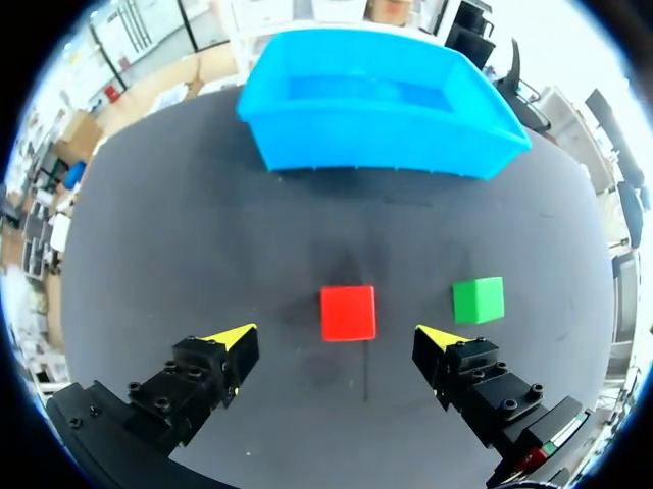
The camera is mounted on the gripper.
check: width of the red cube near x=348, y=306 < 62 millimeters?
Yes

